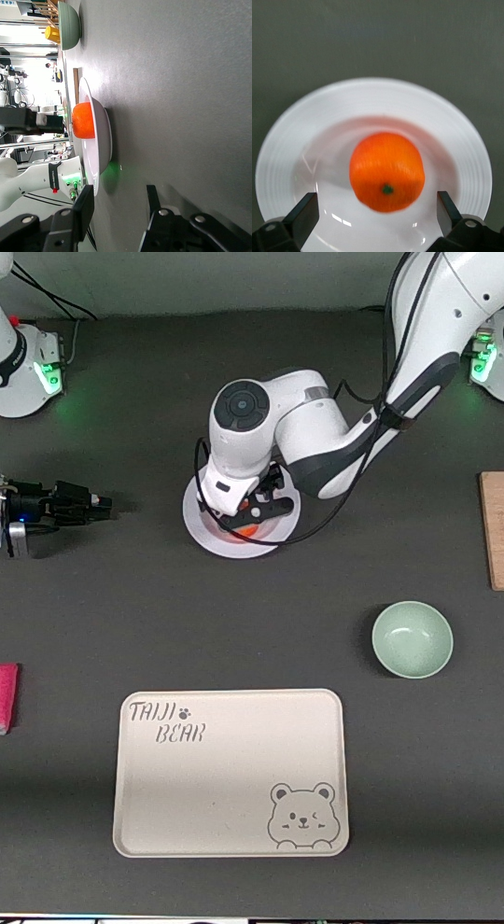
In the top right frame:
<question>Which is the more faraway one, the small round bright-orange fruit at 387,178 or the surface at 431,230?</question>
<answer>The surface at 431,230, it's more distant.</answer>
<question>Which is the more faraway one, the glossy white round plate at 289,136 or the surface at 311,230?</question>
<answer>The glossy white round plate at 289,136, it's more distant.</answer>
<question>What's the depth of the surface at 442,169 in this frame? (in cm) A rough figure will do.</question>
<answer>Depth: 20 cm.</answer>
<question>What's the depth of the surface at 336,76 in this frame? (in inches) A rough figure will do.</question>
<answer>The depth is 8 in.</answer>
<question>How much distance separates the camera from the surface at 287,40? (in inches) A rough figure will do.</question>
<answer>The depth is 7 in.</answer>
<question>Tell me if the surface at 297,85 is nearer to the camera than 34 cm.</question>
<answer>Yes.</answer>
